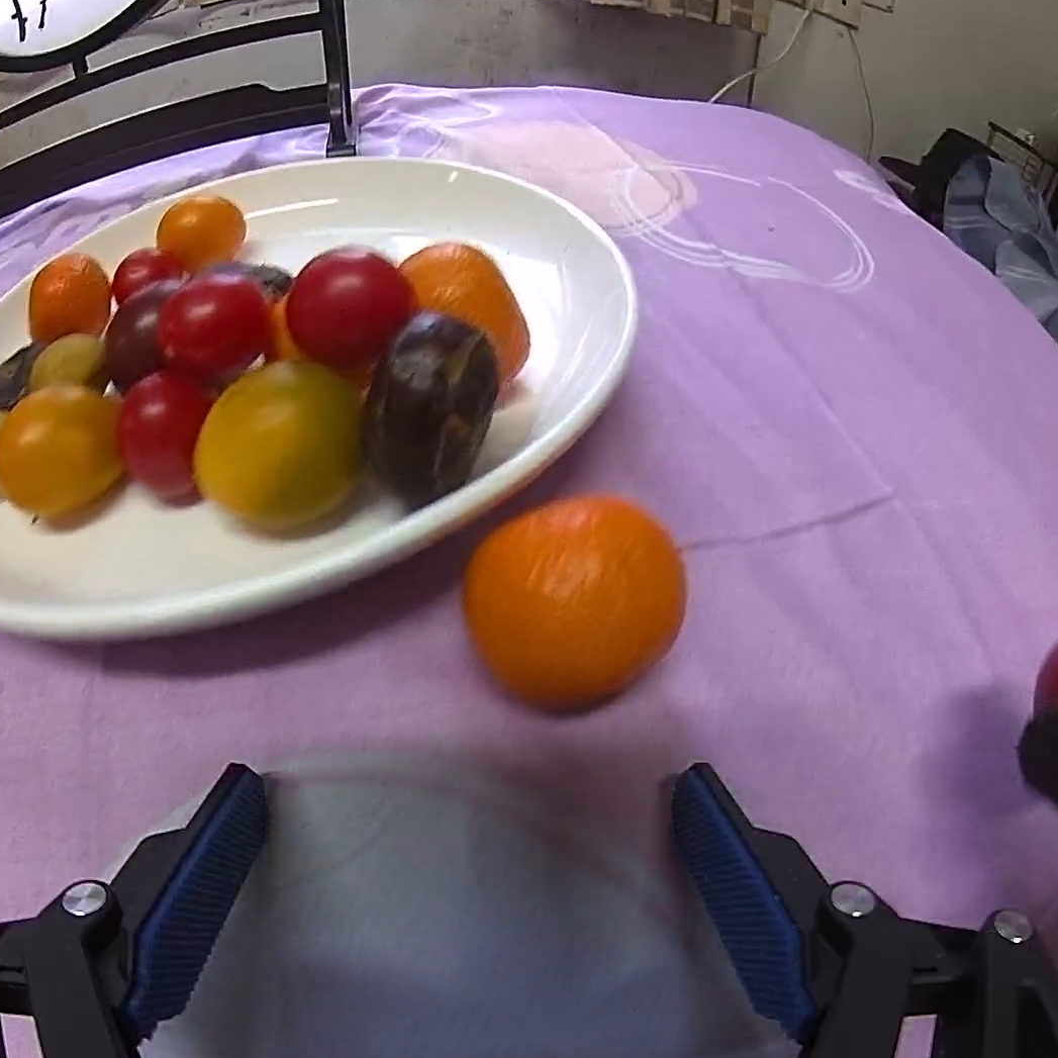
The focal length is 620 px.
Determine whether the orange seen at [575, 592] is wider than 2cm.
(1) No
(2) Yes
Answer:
(2)
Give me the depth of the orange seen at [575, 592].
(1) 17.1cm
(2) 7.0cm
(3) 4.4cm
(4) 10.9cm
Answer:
(4)
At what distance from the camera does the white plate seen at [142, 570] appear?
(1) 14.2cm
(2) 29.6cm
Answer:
(1)
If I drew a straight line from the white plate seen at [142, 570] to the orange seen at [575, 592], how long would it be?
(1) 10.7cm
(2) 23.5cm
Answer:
(1)
